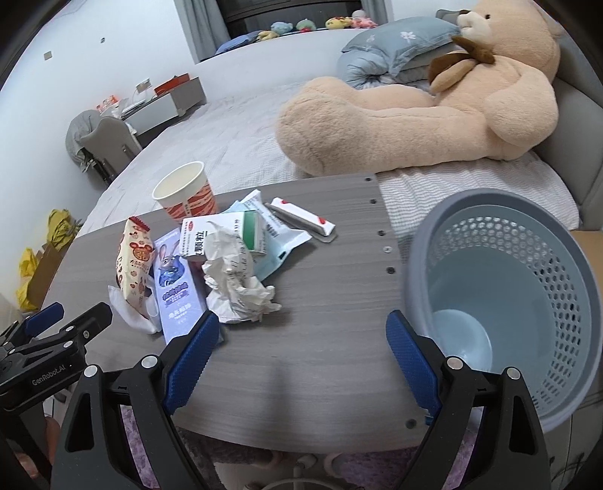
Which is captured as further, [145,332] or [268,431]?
[145,332]

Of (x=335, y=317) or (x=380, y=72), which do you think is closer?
(x=335, y=317)

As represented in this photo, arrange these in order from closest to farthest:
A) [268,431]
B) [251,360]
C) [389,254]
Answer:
1. [268,431]
2. [251,360]
3. [389,254]

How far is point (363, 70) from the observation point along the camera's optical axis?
0.737 m

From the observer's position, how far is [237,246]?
0.158 metres

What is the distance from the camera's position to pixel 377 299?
18.7cm

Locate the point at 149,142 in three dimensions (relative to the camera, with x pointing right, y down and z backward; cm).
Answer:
(-112.1, -84.1, -126.8)

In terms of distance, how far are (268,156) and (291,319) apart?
0.520 m

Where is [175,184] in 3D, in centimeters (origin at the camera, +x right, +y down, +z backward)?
(-16.3, -9.3, -25.4)

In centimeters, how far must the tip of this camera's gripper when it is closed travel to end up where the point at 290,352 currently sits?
6.0

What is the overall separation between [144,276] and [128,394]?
0.573ft

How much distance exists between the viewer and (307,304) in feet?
0.646

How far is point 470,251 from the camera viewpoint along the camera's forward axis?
261 millimetres

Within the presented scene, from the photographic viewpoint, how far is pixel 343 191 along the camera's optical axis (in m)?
0.280

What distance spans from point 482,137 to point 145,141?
190.2cm

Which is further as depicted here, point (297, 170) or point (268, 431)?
point (297, 170)

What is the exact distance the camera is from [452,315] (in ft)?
1.111

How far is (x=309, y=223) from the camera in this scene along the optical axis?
23.3 centimetres

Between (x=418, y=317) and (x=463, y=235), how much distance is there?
0.553 feet

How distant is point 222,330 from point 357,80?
1082mm

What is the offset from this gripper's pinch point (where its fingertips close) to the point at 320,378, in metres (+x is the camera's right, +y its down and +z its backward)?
(0.012, 0.054, -0.027)

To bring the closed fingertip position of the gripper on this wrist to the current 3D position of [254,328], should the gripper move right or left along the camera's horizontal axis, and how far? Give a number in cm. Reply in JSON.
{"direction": "left", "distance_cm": 4.3}

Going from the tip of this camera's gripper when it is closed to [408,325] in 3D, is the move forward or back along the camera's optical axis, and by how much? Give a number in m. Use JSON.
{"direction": "back", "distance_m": 0.033}

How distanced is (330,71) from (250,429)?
1812mm

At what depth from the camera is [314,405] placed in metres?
0.144

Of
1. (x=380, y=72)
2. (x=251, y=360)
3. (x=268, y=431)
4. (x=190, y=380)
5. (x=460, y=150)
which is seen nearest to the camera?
(x=190, y=380)

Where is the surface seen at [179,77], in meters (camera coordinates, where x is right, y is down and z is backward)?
(-0.880, -1.286, -1.103)
